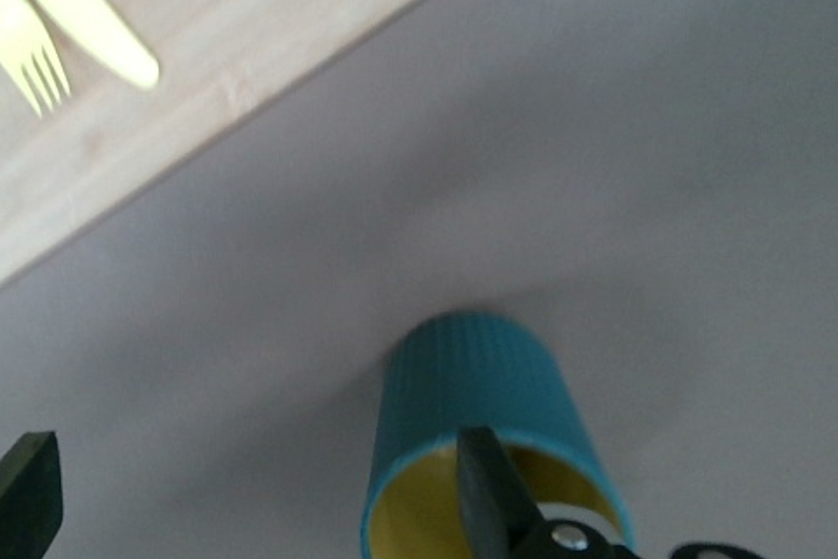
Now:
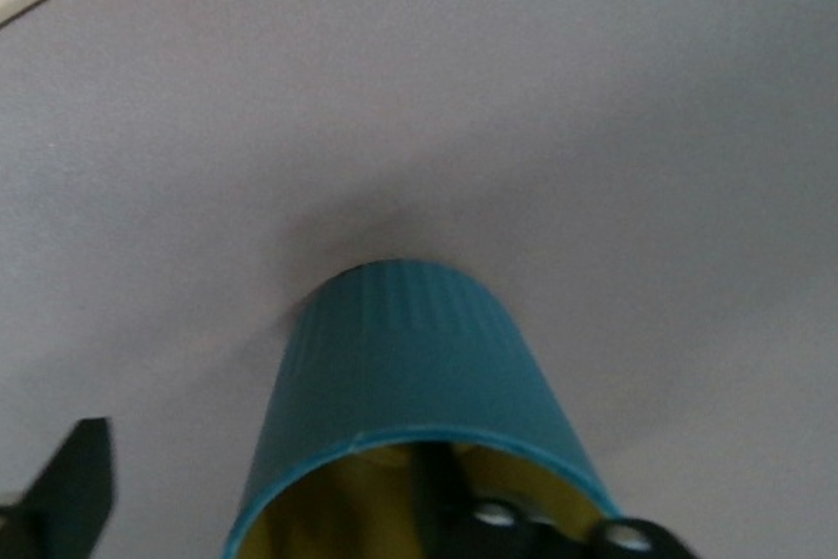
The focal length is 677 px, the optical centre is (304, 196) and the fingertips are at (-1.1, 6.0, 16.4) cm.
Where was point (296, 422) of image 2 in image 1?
[403, 430]
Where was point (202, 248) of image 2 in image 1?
[319, 314]
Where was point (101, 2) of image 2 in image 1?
[239, 151]
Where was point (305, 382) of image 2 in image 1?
[405, 404]
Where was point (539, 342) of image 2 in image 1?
[572, 365]
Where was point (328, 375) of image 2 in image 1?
[420, 399]
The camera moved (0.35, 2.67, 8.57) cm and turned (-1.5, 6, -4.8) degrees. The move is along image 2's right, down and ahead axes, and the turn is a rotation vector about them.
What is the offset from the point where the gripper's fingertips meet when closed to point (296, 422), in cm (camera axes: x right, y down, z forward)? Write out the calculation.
Same point in image 1: (403, 430)
Lens distortion: small, but there's too little parallax to triangulate reliably
Depth ≈ 13.6 cm
Right of the camera = (x − centre x) × depth / focal length = (296 − 304) × 13.6 / 677 = -0.2 cm
Down from the camera = (y − centre y) × depth / focal length = (422 − 196) × 13.6 / 677 = 4.5 cm
Offset = (right, down, depth) − fingertips = (-0.2, 4.5, 13.6) − (-1.1, 6.0, 16.4) = (0.9, -1.5, -2.8) cm
Would closing now pinch that exact spot? maybe
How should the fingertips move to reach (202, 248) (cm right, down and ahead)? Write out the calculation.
Same point in image 1: (319, 314)
Lens distortion: small
Without the rotation = (319, 314) rotated by (1.5, -6, 4.8) degrees = (239, 294)
Shift in y = 294 − 248 = 46 px
Pixels from centre = 294 − 196 = 98 px
Depth = (focal length × move down − pixels from centre × move ahead) / shift = (677 × 2.67 − 98 × 8.57) / 46 = (1807.59 − 839.86) / 46 = 967.73 / 46 = 21.0 cm
Right of the camera = (x − centre x) × depth / focal length = (202 − 304) × 21.0 / 677 = -3.2 cm
Down from the camera = (y − centre y) × depth / focal length = (248 − 196) × 21.0 / 677 = 1.6 cm
Offset = (right, down, depth) − fingertips = (-3.2, 1.6, 21.0) − (-1.1, 6.0, 16.4) = (-2.1, -4.4, 4.6) cm
Would closing now pinch that exact spot? no
